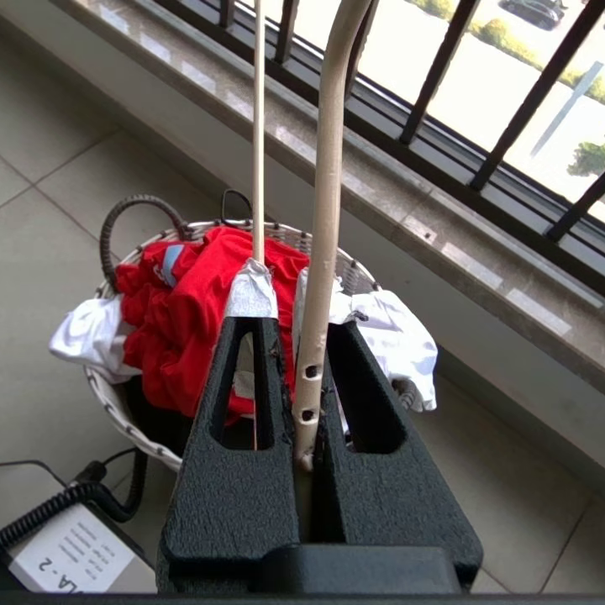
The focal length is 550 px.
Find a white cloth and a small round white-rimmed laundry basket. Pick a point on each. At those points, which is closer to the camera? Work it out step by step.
White cloth: at (91, 333), depth ≈ 62.6 cm
Small round white-rimmed laundry basket: at (356, 280), depth ≈ 70.8 cm
Depths: 62.6 < 70.8
Closer: white cloth
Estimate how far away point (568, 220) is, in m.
0.72
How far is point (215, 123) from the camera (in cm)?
97.0
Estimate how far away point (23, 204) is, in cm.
112.6
